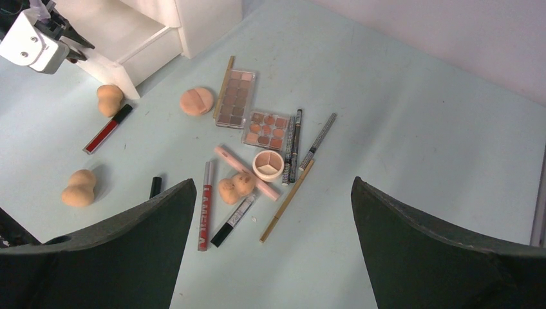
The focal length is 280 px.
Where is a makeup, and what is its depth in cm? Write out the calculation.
Pixel: (99, 138)
Edges: (86, 153), (130, 105)
Apparent size = √((130 - 86)² + (153 - 105)²) = 65 px
Actual size ≈ 10.3 cm
Depth = focal length · actual size / apparent size = 280 · 10.3 / 65 = 44.4 cm
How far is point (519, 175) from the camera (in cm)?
46.9
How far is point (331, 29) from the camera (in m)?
0.620
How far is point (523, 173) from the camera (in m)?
0.472
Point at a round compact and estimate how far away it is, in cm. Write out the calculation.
Pixel: (268, 163)
Edges: (257, 154), (279, 176)
Apparent size = √((279 - 257)² + (176 - 154)²) = 31 px
Actual size ≈ 5.0 cm
Depth = focal length · actual size / apparent size = 280 · 5.0 / 31 = 45.2 cm
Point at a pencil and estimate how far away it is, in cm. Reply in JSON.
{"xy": [310, 165], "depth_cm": 44.7}
